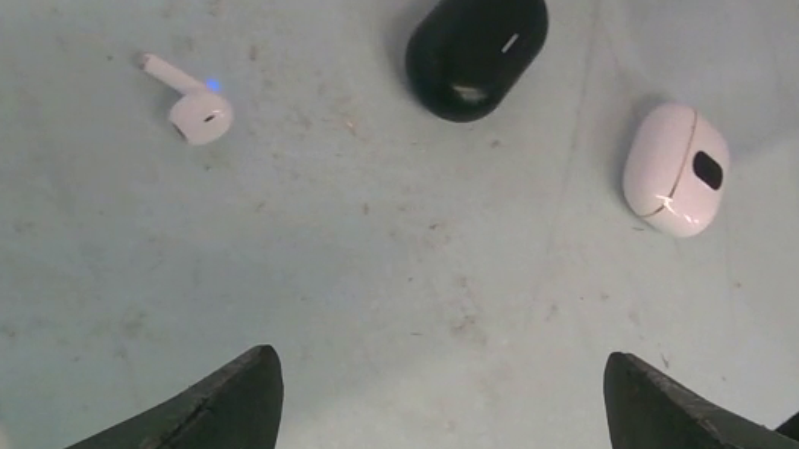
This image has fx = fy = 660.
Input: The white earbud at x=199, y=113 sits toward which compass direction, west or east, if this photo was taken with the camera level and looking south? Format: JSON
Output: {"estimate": "east"}
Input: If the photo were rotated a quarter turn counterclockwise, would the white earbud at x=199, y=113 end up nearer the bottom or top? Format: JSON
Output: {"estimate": "bottom"}
